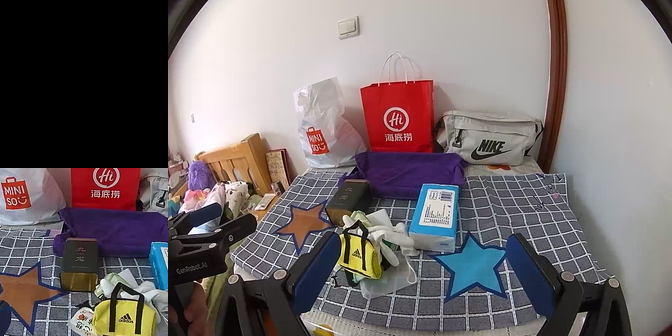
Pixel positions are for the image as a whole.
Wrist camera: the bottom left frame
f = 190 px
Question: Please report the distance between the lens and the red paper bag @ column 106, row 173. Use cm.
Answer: 58.6 centimeters, roughly.

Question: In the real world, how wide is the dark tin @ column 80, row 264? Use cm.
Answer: Around 8.0 centimeters, I'd say.

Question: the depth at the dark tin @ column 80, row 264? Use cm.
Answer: Looks like 39.8 centimeters.

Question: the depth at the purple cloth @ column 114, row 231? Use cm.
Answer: Its depth is about 60.2 centimeters.

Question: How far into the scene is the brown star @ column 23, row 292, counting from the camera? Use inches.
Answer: It's about 15.8 inches away.

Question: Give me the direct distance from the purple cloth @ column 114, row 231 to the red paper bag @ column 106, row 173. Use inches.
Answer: Approximately 7.4 inches.

